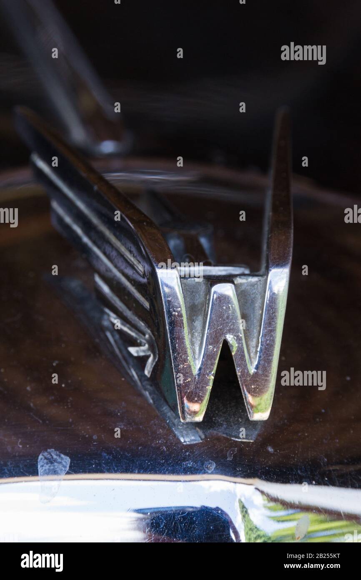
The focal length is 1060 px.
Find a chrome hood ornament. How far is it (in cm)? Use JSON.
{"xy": [167, 294], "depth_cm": 29.2}
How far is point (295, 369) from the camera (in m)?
0.33
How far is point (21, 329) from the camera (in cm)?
34.5
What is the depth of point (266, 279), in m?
0.30
